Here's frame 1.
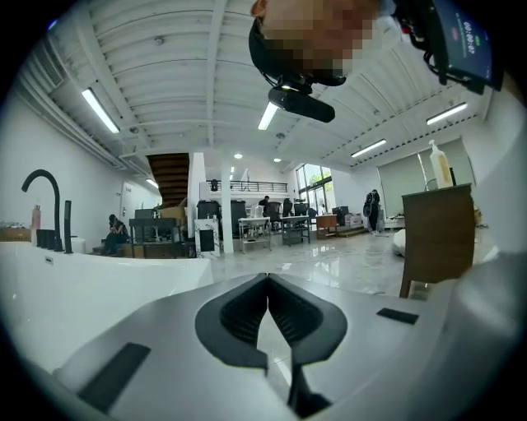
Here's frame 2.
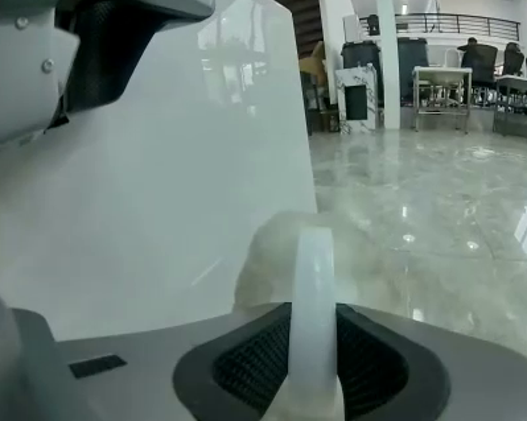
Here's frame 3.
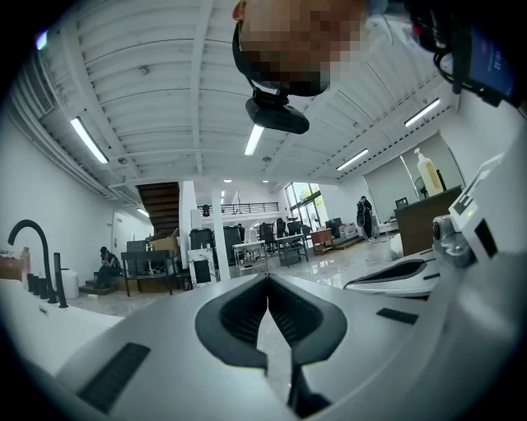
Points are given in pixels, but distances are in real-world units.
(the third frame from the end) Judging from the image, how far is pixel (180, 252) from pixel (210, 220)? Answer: 1.11 metres
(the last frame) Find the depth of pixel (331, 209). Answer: 5.34 metres
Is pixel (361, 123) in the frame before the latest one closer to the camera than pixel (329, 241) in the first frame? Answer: Yes
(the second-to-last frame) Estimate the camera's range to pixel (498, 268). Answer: 0.25 metres
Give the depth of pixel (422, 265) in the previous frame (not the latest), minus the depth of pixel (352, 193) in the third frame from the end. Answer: -4.32 metres
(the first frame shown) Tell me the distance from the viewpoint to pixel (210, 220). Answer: 2.34 metres
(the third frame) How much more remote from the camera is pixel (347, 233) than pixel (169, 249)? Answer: 2.15 metres
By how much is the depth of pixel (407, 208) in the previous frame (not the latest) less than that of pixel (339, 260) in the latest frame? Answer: 1.90 metres
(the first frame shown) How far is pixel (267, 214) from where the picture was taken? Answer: 3.74 metres
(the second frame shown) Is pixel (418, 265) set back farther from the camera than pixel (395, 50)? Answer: No
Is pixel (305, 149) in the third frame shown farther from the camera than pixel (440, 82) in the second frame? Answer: Yes
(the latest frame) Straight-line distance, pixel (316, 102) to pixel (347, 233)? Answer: 4.60 metres
